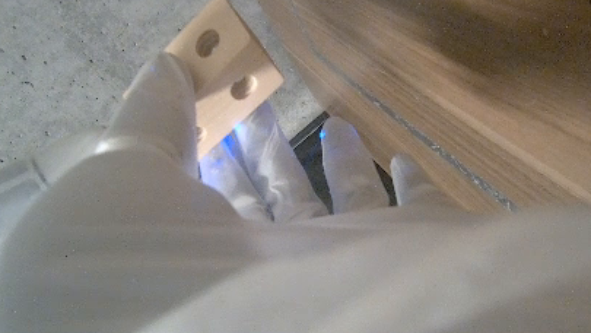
1. closest to cam between pixel (480, 102) and the block seen at (223, 67)?
The block seen at (223, 67).
2. Given pixel (336, 51) and pixel (558, 73), return the one closer to the camera.
Pixel (558, 73).
3. pixel (104, 97) further than 100 cm from cam
Write 1 for yes and 0 for no.
0
